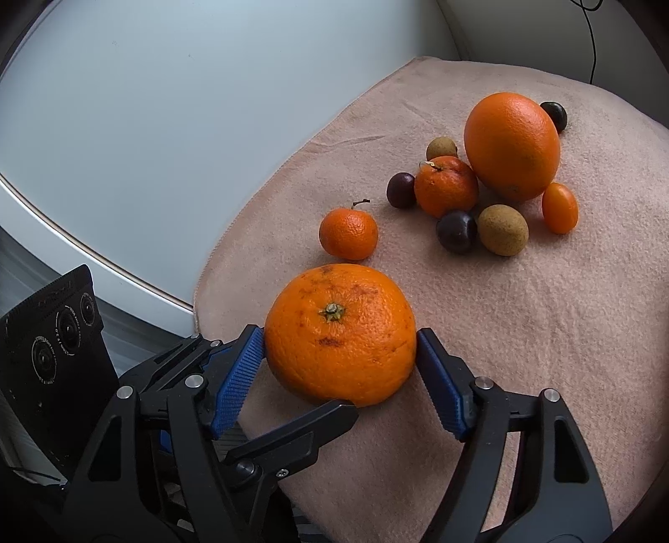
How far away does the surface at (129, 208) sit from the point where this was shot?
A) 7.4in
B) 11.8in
A) 7.4in
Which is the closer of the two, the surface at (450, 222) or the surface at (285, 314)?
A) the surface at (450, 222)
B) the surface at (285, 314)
B) the surface at (285, 314)
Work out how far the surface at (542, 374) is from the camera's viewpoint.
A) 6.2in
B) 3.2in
B) 3.2in
